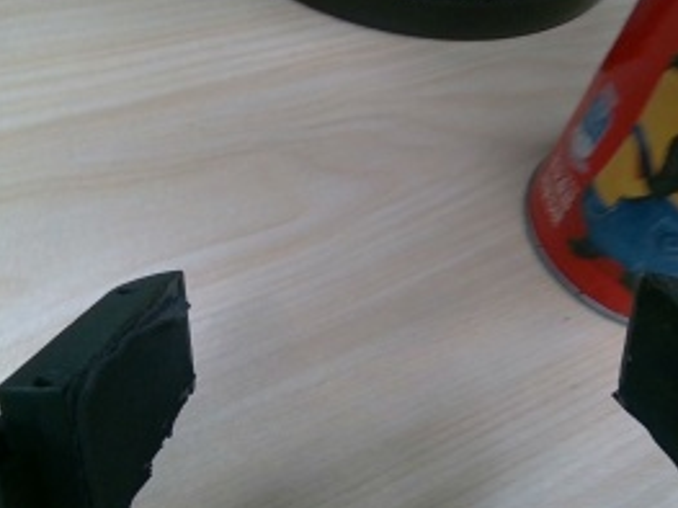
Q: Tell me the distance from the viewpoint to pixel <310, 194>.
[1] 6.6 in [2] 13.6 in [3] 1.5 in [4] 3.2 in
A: 1
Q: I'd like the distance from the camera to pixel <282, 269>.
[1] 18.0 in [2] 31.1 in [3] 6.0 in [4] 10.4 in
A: 3
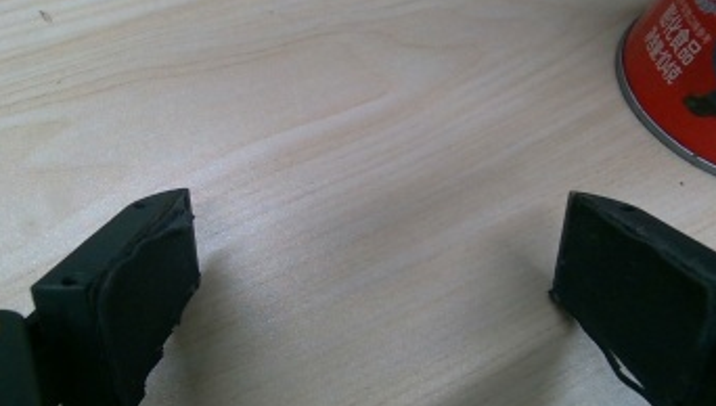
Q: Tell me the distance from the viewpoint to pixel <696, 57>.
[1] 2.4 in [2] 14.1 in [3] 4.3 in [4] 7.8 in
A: 3
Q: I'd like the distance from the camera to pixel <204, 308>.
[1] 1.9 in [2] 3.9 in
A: 2
